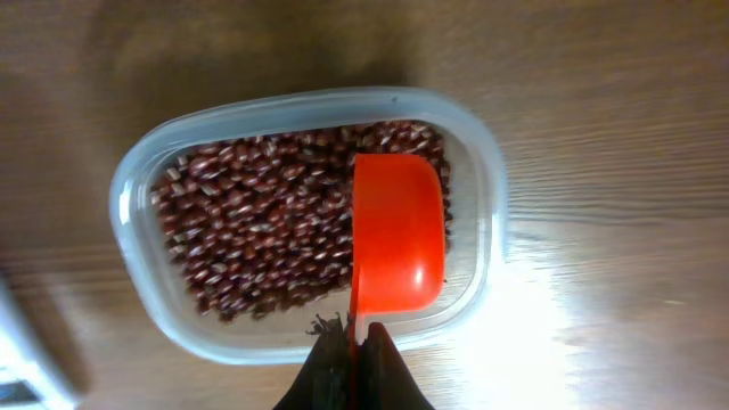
[request] Tell me how much more distant the spot at pixel (521, 297) is than the spot at pixel (350, 362). In centimeters, please.
[reply] 17.6
[request] How far off is the spot at pixel (141, 193) from the spot at pixel (521, 297)? In centimeters, please.
[reply] 23.5
[request] For this image, is the spot at pixel (505, 80) less than 10 cm away from the camera? True or false?
[reply] false
[request] How far off is the spot at pixel (141, 193) from whoever took this picture? In centimeters, please.
[reply] 14.9
[request] Depth reading at the spot at pixel (264, 303)? In centimeters, please.
[reply] 18.8
[request] Camera-to-spot at pixel (689, 79) range? In centimeters, please.
[reply] 20.0
[request] How far away does the spot at pixel (306, 309) sit from the point where this was shot? In centimeters, please.
[reply] 19.5
